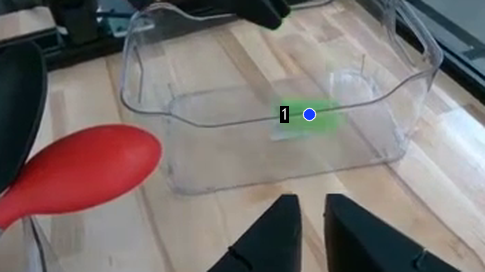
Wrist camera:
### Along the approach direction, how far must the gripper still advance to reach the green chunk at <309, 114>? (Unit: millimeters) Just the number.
240

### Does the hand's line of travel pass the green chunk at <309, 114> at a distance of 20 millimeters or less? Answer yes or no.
no

